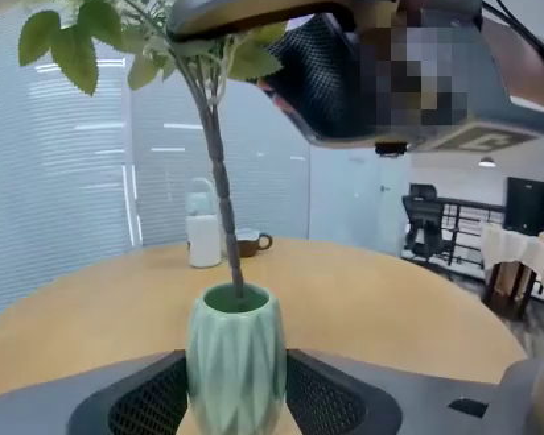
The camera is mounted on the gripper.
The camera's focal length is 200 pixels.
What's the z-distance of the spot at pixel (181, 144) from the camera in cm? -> roughly 83.3 cm
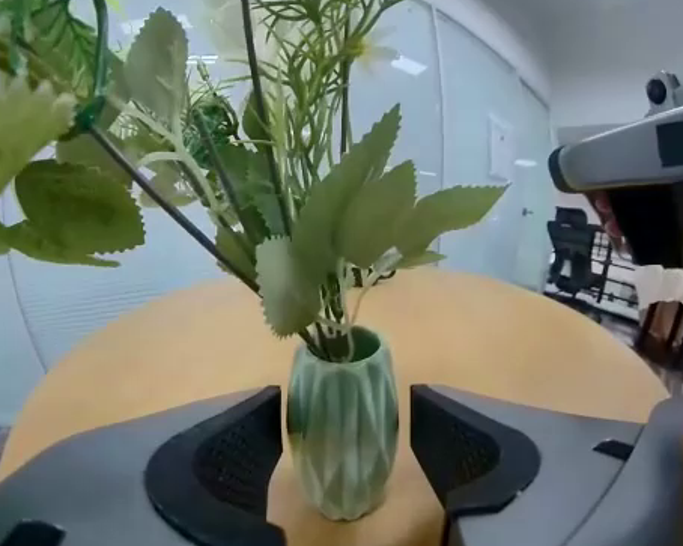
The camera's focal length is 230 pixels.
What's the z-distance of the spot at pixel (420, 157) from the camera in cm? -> roughly 108.3 cm
